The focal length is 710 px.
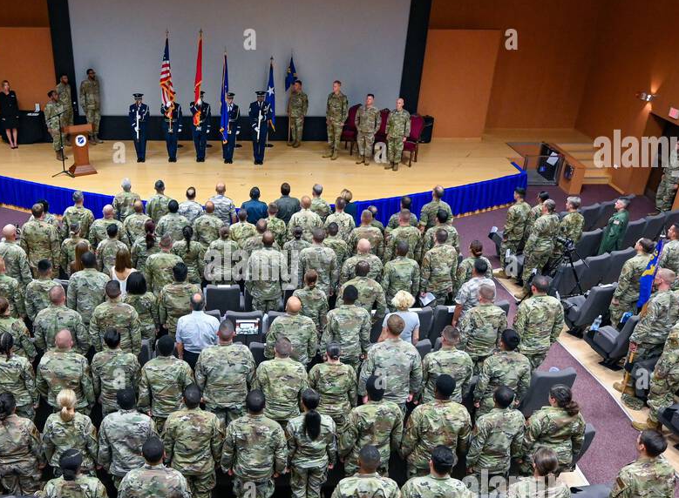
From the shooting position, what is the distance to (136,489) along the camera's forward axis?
4.39 meters

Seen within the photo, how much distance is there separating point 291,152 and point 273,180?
1934 mm

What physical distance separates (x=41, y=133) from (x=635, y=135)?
40.2 feet

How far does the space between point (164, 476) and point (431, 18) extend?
13.6 m

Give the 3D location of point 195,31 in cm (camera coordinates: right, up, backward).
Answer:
(-300, 448, -1484)

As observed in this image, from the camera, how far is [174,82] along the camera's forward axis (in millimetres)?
15080

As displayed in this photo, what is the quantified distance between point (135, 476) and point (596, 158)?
13750 millimetres

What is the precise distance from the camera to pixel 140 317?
23.7 ft

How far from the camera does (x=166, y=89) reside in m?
13.7

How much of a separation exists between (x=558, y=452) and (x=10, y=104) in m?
13.1

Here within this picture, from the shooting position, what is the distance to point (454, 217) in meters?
13.4

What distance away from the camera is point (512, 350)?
610 cm

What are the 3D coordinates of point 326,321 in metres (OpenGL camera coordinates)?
(-0.14, -0.72, -7.00)

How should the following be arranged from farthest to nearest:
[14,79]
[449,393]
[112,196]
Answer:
[14,79] > [112,196] > [449,393]

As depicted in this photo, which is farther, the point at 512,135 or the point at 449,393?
the point at 512,135

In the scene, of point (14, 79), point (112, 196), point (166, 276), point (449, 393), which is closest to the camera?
point (449, 393)

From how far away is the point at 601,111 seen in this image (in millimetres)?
16480

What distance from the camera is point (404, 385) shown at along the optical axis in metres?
6.04

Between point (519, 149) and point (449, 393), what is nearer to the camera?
point (449, 393)

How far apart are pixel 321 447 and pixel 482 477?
1.41 m

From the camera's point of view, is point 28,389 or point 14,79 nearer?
point 28,389

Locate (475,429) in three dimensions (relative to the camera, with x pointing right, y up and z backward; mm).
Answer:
(1070, -1442, -5711)

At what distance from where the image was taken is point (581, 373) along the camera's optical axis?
28.6ft
